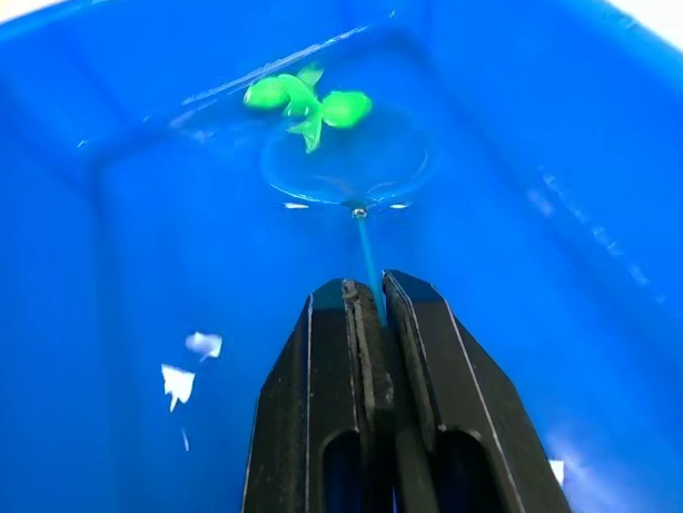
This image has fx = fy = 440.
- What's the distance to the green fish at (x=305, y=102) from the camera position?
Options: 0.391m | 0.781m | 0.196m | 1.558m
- 0.196m
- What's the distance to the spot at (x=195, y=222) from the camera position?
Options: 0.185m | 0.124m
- 0.185m
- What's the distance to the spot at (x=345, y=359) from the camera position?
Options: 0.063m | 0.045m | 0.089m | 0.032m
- 0.063m
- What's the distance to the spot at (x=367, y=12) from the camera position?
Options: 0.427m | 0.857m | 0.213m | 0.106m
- 0.213m
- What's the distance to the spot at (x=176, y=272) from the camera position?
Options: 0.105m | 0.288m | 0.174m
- 0.174m
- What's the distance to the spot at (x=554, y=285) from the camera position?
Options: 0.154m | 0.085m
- 0.154m
